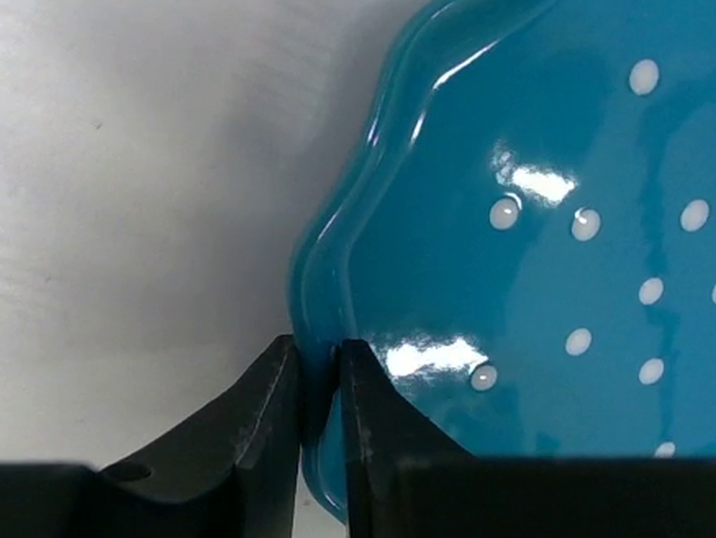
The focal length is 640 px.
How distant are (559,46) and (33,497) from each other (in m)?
0.133

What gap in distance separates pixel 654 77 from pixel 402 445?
0.357 feet

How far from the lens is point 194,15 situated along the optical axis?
121 mm

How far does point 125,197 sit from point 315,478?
0.250 ft

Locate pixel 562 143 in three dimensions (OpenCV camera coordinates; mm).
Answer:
(46, -28, 145)

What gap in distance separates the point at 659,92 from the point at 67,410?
153mm

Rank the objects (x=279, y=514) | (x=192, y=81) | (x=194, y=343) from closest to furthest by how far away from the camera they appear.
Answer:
(x=279, y=514) < (x=192, y=81) < (x=194, y=343)

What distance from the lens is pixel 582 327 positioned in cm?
16.5

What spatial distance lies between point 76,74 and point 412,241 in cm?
7.6

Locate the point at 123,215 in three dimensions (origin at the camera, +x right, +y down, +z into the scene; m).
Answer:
(-0.048, -0.011, 0.130)

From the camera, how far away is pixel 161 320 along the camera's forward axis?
141mm

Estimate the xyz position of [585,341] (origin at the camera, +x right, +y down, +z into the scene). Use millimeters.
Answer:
(59, 19, 167)

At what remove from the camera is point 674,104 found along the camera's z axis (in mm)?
149

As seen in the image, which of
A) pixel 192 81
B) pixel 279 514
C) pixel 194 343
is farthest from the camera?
pixel 194 343

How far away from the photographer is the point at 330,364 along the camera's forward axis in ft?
0.466

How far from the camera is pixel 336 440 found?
0.147m

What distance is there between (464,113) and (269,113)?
41 millimetres

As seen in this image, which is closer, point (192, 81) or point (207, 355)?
point (192, 81)

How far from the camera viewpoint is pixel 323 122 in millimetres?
135

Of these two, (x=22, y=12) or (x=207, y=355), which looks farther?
(x=207, y=355)

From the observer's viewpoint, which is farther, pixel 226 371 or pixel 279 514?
pixel 226 371

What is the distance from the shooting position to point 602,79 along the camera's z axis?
142 millimetres

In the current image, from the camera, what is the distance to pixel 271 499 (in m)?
0.092
